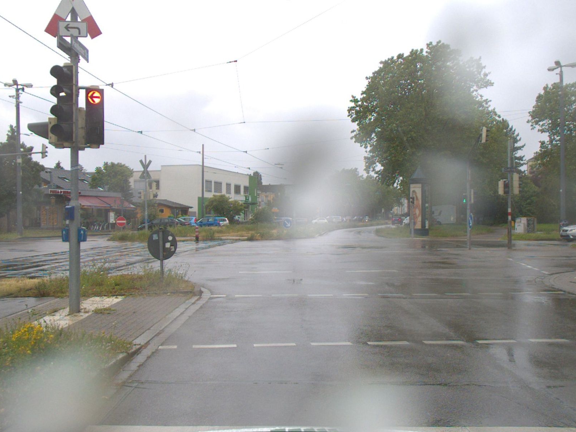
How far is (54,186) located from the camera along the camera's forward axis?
2382 inches

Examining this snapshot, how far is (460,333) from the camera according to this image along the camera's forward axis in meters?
7.63

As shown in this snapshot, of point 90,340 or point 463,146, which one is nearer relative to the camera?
point 90,340

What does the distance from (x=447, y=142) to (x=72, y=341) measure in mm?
47274

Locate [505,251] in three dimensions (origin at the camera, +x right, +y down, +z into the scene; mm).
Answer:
(8458, 1306, 22652)

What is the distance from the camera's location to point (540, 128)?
134 ft

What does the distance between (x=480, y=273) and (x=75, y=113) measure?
433 inches

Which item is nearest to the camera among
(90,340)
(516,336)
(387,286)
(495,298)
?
(90,340)

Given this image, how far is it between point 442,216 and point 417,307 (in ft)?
236

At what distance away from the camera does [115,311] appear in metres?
8.85

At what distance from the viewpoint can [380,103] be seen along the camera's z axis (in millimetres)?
49659

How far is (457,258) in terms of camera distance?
1953 centimetres

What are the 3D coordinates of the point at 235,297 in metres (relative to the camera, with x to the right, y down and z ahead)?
(-0.95, 1.42, 10.64)

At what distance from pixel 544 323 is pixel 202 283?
23.6 ft

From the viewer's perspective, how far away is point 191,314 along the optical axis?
898 centimetres

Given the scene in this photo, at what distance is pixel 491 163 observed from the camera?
5148 centimetres

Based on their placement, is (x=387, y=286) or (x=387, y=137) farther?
(x=387, y=137)

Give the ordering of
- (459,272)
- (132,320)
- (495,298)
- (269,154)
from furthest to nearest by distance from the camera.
(269,154) > (459,272) > (495,298) > (132,320)

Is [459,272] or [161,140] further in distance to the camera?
[459,272]

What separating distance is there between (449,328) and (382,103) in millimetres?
43737

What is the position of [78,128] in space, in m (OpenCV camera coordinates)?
(-3.16, -1.26, 8.77)

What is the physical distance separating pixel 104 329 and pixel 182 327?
3.93ft

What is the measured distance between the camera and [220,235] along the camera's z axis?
42.2m
